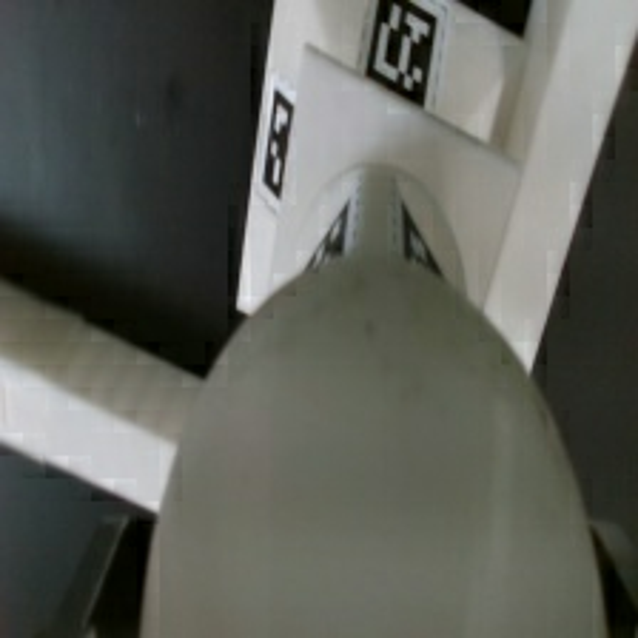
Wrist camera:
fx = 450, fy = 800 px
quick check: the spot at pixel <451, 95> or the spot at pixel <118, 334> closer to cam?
The spot at pixel <451, 95>
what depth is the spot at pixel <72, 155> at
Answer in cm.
18.0 centimeters
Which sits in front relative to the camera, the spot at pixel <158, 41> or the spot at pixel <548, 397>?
The spot at pixel <158, 41>
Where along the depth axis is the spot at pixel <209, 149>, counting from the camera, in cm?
17.7 centimeters
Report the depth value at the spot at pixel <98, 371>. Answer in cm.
18.5 centimeters
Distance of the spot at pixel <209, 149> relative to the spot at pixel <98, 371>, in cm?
6.9 centimeters
